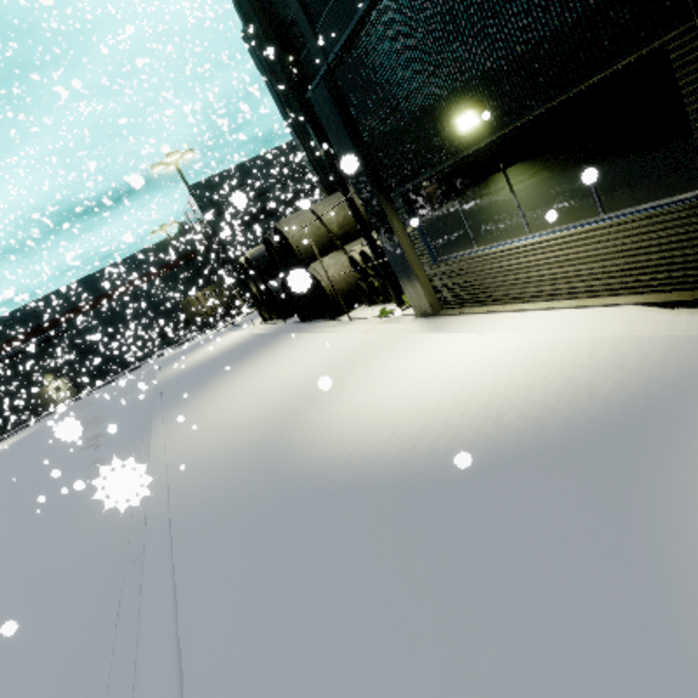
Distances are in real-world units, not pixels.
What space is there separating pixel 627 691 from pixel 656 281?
5.46m

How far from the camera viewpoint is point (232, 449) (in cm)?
917

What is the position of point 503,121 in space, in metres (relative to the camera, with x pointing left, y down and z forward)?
(-2.07, -3.00, 7.46)

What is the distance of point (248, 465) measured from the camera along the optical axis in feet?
25.9

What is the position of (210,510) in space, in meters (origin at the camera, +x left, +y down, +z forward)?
(1.69, 2.00, 6.92)

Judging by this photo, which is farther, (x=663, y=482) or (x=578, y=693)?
(x=663, y=482)

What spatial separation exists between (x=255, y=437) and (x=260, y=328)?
2172 cm

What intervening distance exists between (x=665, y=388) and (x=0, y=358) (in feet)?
227

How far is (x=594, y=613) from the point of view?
262 cm

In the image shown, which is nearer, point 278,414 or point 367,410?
point 367,410

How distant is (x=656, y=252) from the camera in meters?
6.27

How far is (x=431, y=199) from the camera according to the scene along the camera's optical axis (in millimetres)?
10245

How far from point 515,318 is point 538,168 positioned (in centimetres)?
227

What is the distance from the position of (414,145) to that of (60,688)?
8.79 meters

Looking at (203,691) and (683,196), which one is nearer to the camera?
(203,691)

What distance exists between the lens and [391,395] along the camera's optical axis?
7.59 m

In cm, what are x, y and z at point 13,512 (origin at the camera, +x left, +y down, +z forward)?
(904, 447, 1563)

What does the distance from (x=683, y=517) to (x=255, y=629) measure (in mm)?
2968

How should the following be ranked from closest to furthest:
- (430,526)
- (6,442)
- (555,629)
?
(555,629) → (430,526) → (6,442)

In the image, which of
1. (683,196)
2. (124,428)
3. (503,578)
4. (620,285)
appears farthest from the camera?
(124,428)

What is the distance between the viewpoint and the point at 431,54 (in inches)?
319

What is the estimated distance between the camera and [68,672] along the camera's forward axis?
5.45 m

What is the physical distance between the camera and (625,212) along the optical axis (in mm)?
6505
